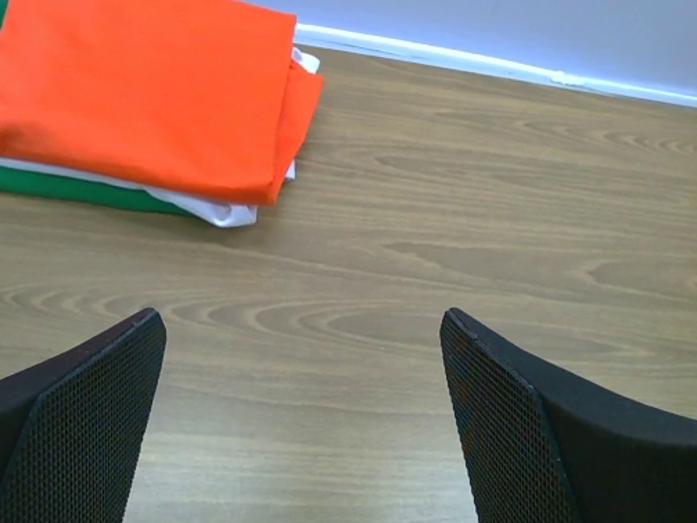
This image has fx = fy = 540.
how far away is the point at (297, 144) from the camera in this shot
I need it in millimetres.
Somewhere near 453 millimetres.
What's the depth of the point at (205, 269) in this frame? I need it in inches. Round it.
It's about 17 inches away.
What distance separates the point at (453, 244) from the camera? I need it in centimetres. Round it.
Its depth is about 48 centimetres.
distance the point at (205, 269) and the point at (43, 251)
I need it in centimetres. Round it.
It comes to 12 centimetres.
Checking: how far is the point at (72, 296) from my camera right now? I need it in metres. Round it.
That's 0.39 metres.
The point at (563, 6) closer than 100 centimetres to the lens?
Yep.
